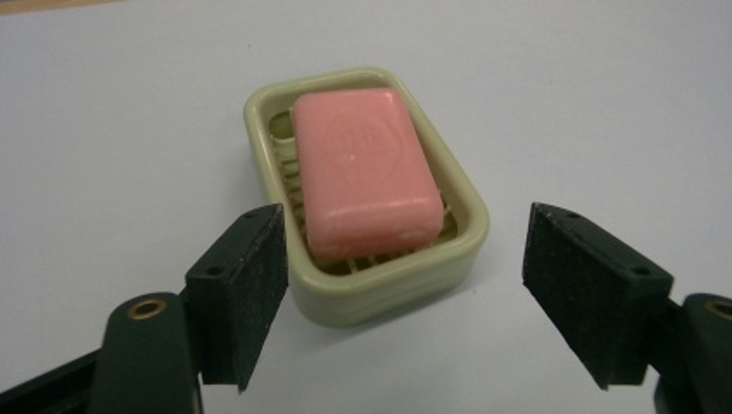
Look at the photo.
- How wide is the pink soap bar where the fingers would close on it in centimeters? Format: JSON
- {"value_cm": 5.1}
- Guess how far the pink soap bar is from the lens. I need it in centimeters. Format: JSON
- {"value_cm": 14.3}
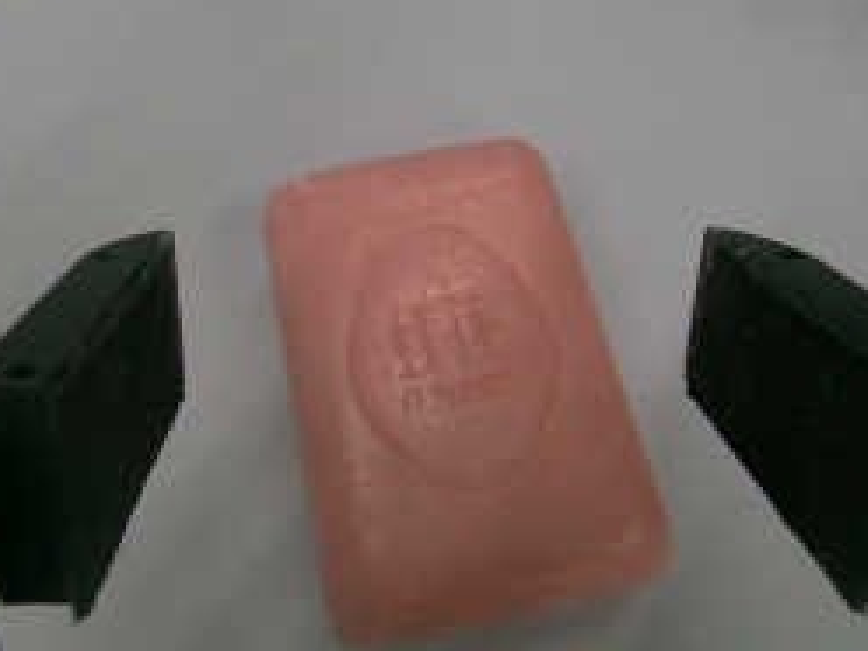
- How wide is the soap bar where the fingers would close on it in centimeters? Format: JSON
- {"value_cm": 5.1}
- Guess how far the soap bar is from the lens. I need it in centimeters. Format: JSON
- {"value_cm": 11.4}
